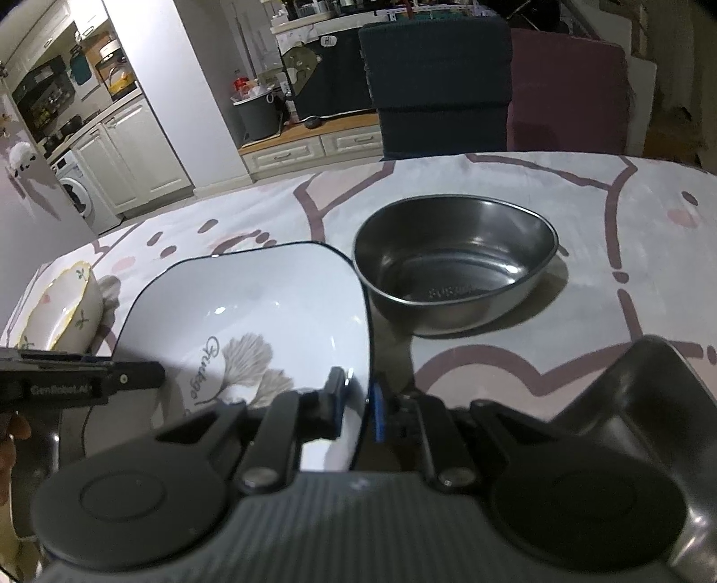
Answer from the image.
depth reading for the spot at (125, 194) ... 201 centimetres
the spot at (572, 91) camera range ... 110 centimetres
more remote of the spot at (533, 376) and the spot at (166, 110) ... the spot at (166, 110)
the spot at (562, 324) depth (from camera) ... 17 centimetres
